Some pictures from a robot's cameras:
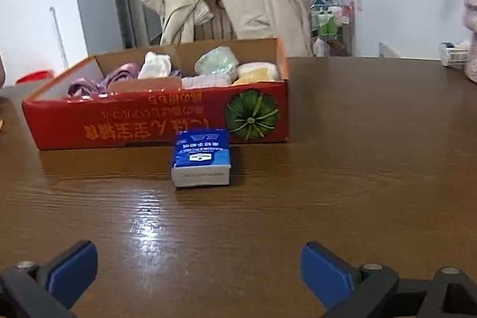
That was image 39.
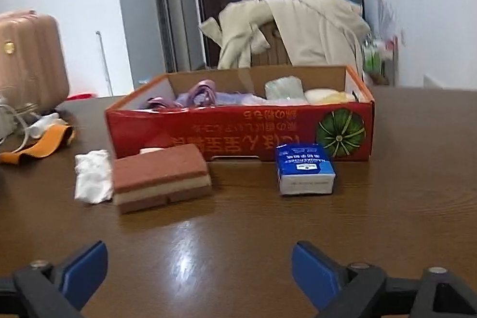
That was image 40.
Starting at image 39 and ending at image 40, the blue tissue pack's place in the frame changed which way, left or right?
right
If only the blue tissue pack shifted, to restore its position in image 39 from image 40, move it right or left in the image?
left
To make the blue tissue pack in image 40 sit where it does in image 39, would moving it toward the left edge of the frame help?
yes
